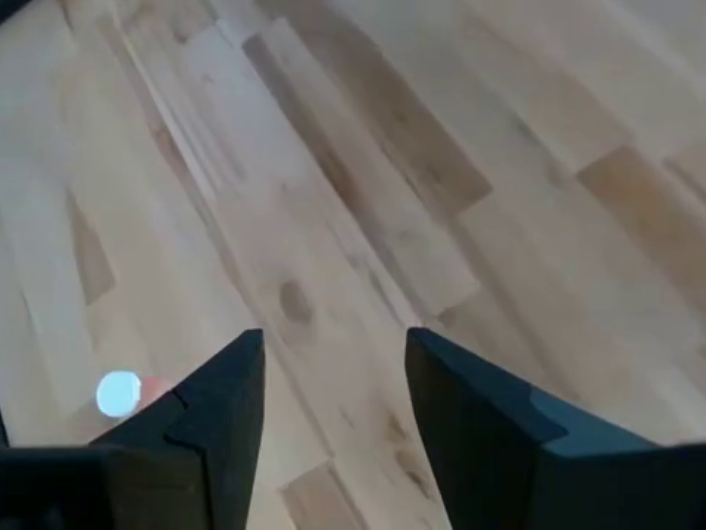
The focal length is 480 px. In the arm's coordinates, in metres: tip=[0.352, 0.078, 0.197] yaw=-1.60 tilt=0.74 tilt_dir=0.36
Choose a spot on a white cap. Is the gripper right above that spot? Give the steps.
White cap: pixel (119, 384)
Going straight down, the gripper lands at: (421, 392)
Gap right in the picture ≈ -0.170 m
Gap up in the picture ≈ 0.003 m
Picture right, in the arm's axes = (cos(yaw), sin(yaw)) = (cos(-1.60), sin(-1.60)) = (-0.029, -1.000)
Picture up, in the arm's axes = (-sin(yaw), cos(yaw)) = (1.000, -0.029)
Move = gap right × picture right + gap up × picture up = -0.170 × (-0.029, -1.000) + 0.003 × (1.000, -0.029) = (0.008, 0.170) m
New position = tip + move = (0.352, 0.078) + (0.008, 0.170) = (0.360, 0.248) m
Distance to move = √(0.008² + 0.170²) = 0.170 m
Lined up (within 0.02 m)? 0.170 ≥ 0.02, so no
